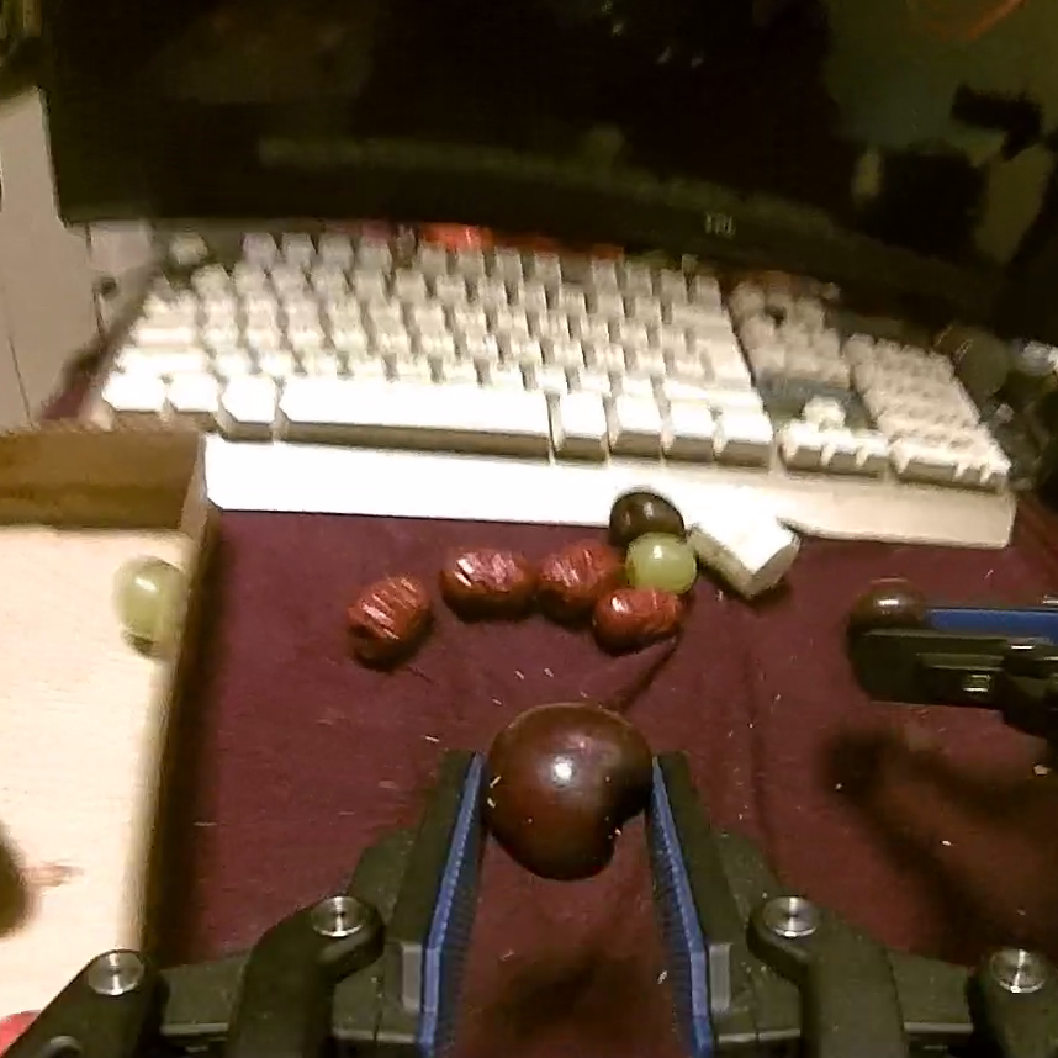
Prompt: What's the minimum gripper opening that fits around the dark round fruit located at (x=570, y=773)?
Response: 23 millimetres, roughly.

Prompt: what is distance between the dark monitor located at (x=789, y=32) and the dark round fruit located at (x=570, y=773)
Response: About 356 millimetres, straight-line.

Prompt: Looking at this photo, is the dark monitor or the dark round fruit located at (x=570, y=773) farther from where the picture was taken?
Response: The dark monitor is more distant.

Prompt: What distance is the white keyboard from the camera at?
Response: It's about 304 millimetres away.

